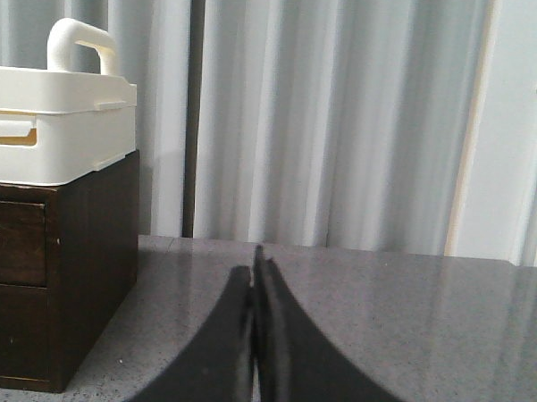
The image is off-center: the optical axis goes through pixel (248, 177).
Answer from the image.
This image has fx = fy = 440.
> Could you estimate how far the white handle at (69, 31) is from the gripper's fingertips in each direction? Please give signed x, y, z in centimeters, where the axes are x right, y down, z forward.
(-17.2, -16.9, 30.2)
